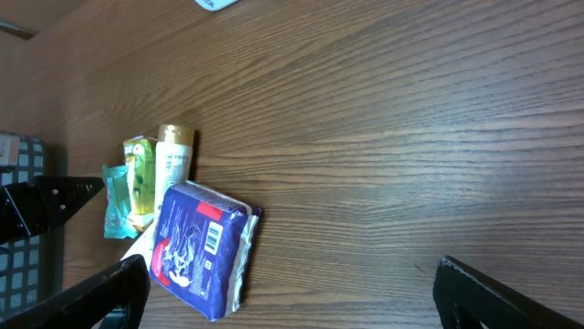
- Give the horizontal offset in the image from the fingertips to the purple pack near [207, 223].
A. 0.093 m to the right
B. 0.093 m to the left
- B.
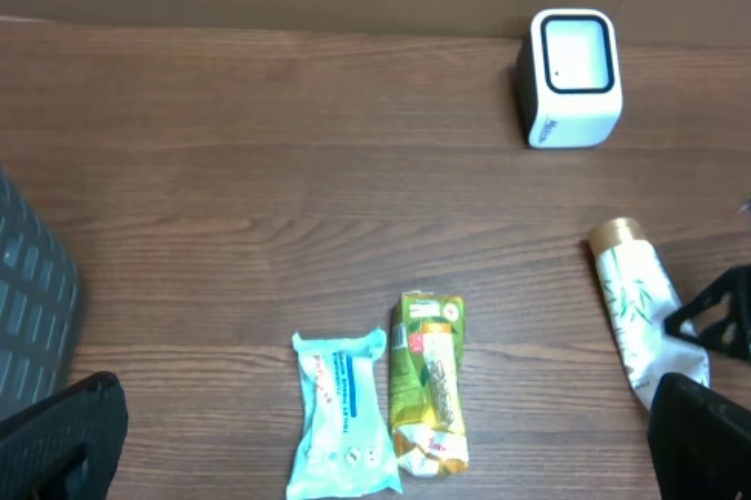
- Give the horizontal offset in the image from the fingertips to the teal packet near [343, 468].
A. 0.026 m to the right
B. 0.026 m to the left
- B.
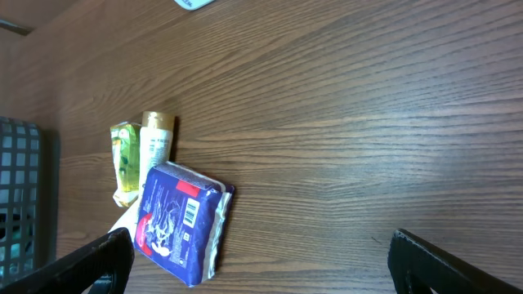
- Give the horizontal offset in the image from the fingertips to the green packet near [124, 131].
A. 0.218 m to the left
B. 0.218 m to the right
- A.
